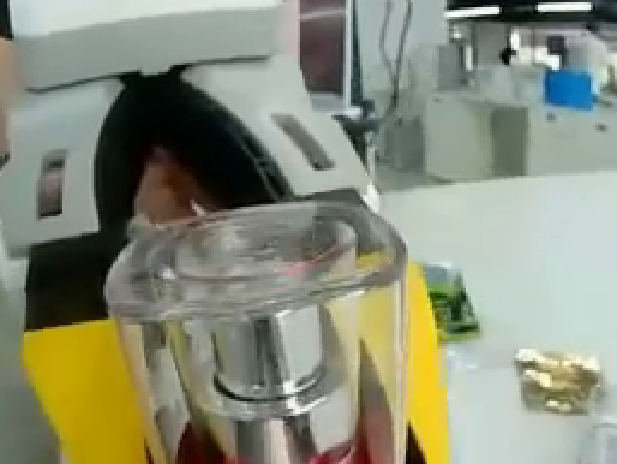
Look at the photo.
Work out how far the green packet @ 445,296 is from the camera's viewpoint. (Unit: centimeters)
About 41.8 centimeters.

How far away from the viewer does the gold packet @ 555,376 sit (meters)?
About 0.301 meters.

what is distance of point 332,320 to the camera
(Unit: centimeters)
About 6.1 centimeters.

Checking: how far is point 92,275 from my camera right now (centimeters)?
About 9.7 centimeters.

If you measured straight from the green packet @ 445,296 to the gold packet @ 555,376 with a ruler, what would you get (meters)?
About 0.133 meters.

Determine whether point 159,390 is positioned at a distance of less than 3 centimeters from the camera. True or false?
False.

